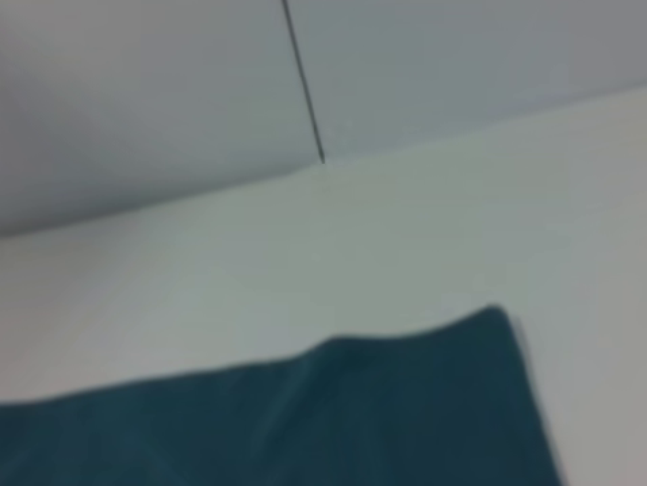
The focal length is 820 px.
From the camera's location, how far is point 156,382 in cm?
53.9

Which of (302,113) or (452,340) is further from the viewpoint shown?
(302,113)

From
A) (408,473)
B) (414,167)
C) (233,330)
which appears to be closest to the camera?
(408,473)

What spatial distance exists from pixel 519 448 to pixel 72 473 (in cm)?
25.0

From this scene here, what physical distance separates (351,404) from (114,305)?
0.28 meters

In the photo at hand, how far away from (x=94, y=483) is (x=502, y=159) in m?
0.46

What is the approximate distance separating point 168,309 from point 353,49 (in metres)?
0.34

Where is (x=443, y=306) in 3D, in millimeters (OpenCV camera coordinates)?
(79, 42, 539)

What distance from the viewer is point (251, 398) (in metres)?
0.49

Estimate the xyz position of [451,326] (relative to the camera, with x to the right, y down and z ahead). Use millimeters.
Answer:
(80, 52, 512)

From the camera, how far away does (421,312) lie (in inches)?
21.28

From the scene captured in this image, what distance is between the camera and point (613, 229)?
0.58m

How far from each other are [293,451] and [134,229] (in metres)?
0.44

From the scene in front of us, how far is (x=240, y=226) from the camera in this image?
762 mm

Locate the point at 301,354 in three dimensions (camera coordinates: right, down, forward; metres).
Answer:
(-0.014, 0.071, 0.526)

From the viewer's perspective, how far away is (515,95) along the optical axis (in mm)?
832

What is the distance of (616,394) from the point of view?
419 millimetres

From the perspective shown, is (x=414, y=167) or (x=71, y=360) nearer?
(x=71, y=360)

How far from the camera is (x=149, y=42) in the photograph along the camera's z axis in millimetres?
815

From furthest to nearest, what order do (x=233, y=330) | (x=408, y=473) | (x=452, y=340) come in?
(x=233, y=330)
(x=452, y=340)
(x=408, y=473)

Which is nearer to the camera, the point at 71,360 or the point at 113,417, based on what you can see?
the point at 113,417

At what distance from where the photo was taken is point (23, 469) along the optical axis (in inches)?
19.17

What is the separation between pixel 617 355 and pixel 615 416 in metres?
0.05
